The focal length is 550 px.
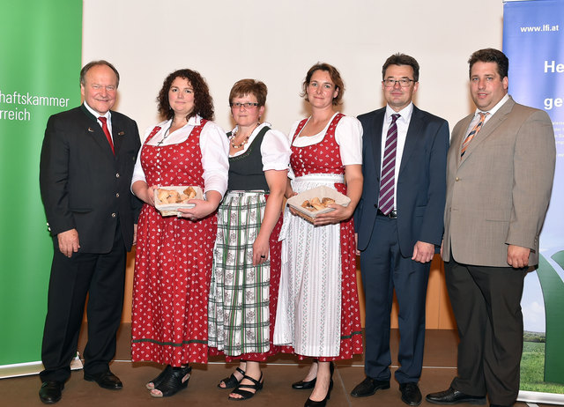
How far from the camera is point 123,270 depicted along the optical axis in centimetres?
349

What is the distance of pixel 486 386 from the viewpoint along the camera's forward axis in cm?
310

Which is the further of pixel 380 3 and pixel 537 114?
pixel 380 3

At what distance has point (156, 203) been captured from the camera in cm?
288

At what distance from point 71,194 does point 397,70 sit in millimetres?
2046

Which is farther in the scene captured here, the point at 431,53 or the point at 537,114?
the point at 431,53

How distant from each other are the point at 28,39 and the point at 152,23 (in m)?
1.62

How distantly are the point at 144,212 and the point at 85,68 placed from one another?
98 cm

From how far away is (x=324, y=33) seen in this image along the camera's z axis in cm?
499

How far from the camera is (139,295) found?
314cm

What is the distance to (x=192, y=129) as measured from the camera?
124 inches

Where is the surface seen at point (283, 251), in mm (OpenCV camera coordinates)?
(8, 278, 3174)

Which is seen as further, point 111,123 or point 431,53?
point 431,53

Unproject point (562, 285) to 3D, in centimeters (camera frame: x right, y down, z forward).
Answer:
(165, 48, 321)

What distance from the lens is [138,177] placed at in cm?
329

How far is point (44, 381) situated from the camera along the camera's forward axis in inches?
129

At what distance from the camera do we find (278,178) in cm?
308

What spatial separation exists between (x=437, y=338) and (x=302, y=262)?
7.60 feet

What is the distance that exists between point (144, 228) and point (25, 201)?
957 mm

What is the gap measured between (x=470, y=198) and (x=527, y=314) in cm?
85

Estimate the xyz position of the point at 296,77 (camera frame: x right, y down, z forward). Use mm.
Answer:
(133, -1157, 5008)
